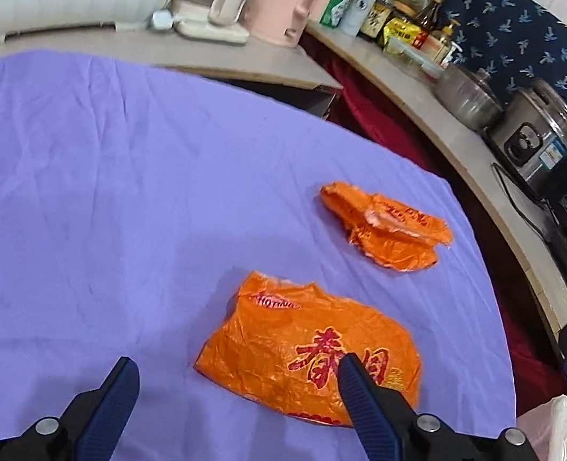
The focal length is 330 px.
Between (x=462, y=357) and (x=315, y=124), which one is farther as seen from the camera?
(x=315, y=124)

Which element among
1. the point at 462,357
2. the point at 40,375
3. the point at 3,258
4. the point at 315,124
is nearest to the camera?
the point at 40,375

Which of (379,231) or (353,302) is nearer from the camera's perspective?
(353,302)

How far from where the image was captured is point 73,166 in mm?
201

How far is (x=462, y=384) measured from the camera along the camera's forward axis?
9.67 inches

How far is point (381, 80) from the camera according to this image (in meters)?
0.595

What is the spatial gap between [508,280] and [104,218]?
648mm

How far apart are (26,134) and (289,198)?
23.1 cm

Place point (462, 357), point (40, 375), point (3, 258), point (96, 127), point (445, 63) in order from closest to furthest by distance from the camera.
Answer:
1. point (40, 375)
2. point (3, 258)
3. point (96, 127)
4. point (462, 357)
5. point (445, 63)

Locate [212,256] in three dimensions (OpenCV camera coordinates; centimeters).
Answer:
(-4.6, 1.6, 20.8)

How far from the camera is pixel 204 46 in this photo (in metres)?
0.500

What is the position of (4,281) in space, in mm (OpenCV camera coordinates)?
(-155, 24, 132)

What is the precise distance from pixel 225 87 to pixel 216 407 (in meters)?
0.330

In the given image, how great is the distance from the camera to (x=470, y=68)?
0.949m

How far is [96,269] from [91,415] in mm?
121

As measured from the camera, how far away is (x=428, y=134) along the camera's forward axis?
1.758 ft

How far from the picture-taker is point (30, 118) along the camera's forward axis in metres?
0.209

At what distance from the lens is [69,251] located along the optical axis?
0.164m

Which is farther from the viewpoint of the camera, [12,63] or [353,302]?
[12,63]

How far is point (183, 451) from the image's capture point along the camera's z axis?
5.08 inches

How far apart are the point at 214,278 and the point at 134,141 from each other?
0.451 ft

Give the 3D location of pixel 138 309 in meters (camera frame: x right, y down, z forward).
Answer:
(-0.080, 0.043, 0.165)

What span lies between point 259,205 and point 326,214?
6.4 cm
